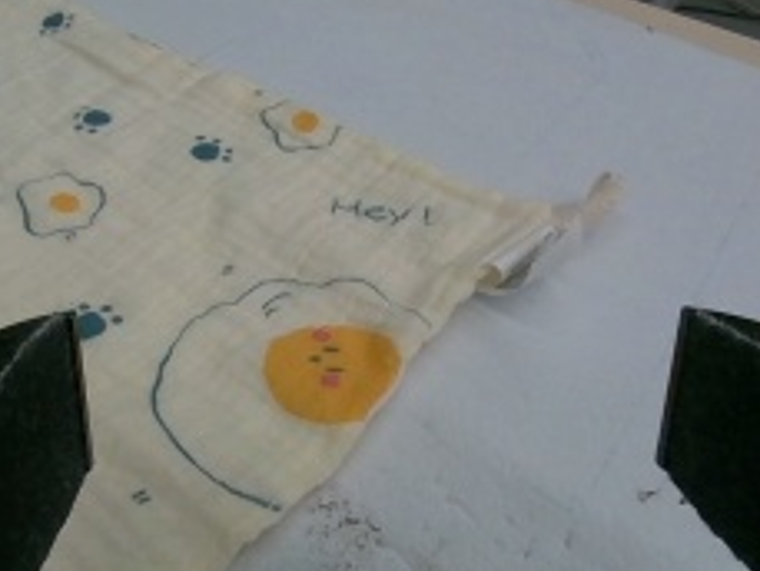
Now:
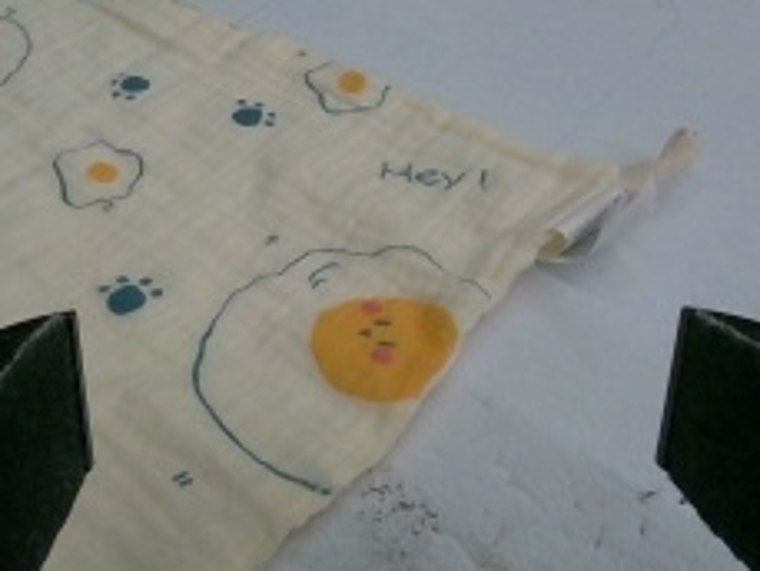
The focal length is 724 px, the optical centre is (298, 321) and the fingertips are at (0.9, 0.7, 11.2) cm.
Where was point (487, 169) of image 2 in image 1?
[430, 207]
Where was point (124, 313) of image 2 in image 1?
[85, 339]
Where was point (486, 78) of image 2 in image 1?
[430, 120]
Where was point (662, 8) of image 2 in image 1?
[591, 60]
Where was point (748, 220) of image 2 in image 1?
[666, 258]
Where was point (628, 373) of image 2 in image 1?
[557, 397]
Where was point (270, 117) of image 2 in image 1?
[227, 153]
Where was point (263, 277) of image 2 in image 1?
[219, 305]
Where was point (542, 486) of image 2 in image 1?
[477, 502]
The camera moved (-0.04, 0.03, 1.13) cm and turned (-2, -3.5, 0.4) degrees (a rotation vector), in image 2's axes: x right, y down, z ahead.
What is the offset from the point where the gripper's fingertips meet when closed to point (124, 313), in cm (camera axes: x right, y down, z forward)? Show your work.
Same point in image 1: (85, 339)
Lens distortion: small
With the camera's turn undone = (85, 339) rotated by (2, 3.5, -0.4) degrees = (132, 315)
Parallax in x = 132 - 124 = 8 px, too small to triangulate
Estimated depth ≈ 18.9 cm
Right of the camera = (x - centre x) · depth / focal length = (124 - 298) · 18.9 / 724 = -4.5 cm
Down from the camera = (y - centre y) · depth / focal length = (313 - 321) · 18.9 / 724 = -0.2 cm
From the fingertips = (right, down, depth) - fingertips = (-4.5, -0.2, 18.9) - (0.9, 0.7, 11.2) = (-5.4, -0.9, 7.7) cm
If I closed now, would that point be between the fingertips? no
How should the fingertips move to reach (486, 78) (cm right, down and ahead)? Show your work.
Same point in image 1: (430, 120)
Lens distortion: small
With the camera's turn undone = (430, 120) rotated by (2, 3.5, -0.4) degrees = (476, 89)
Parallax in y = 89 - 78 = 11 px
Pixels from centre = 89 - 321 = -232 px
Depth = (focal length · move down - pixels from centre · move ahead) / parallax = (724 · 0.03 - (-232) · 1.13) / 11 = (21.72 - (-262.16)) / 11 = 283.88 / 11 = 25.8 cm
Right of the camera = (x - centre x) · depth / focal length = (486 - 298) · 25.8 / 724 = 6.7 cm
Down from the camera = (y - centre y) · depth / focal length = (78 - 321) · 25.8 / 724 = -8.7 cm
From the fingertips = (right, down, depth) - fingertips = (6.7, -8.7, 25.8) - (0.9, 0.7, 11.2) = (5.8, -9.4, 14.6) cm
If I closed now, would that point be between the fingertips? no
